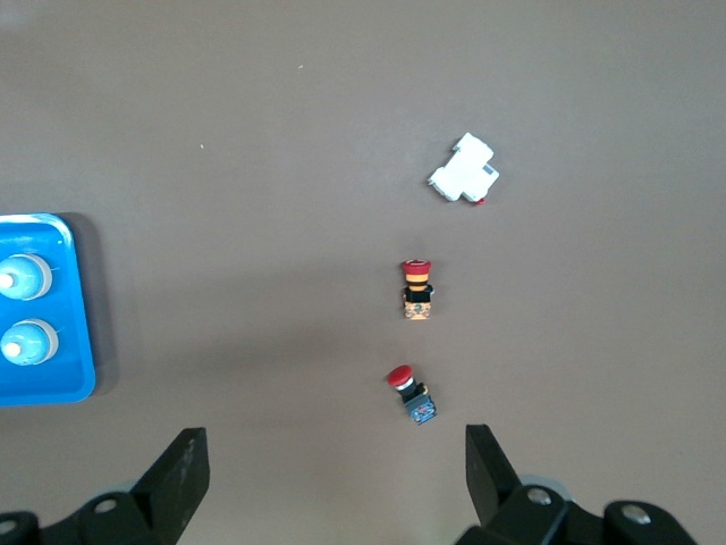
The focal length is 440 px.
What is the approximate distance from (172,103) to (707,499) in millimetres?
953

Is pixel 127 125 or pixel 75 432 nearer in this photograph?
pixel 127 125

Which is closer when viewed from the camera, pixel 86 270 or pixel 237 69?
pixel 237 69

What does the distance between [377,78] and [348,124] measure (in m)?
0.068

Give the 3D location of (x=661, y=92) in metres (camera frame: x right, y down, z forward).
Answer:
(0.385, -0.236, 0.565)

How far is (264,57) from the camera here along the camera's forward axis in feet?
1.857

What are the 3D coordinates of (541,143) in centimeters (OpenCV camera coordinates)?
(23.3, -17.3, 57.8)

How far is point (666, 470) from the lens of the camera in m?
0.647

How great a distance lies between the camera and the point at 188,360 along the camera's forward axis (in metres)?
0.630

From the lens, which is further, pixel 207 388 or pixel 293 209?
pixel 207 388

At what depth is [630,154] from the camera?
1.897 ft

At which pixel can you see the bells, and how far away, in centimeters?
(26,342), 59.0 centimeters

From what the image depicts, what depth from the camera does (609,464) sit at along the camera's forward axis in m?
0.647

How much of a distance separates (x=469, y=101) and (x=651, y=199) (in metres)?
0.280

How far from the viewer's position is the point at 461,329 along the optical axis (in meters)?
0.618

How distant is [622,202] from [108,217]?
701 mm

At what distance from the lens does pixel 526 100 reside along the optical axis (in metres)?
0.570

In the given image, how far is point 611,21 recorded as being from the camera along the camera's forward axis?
0.553 m
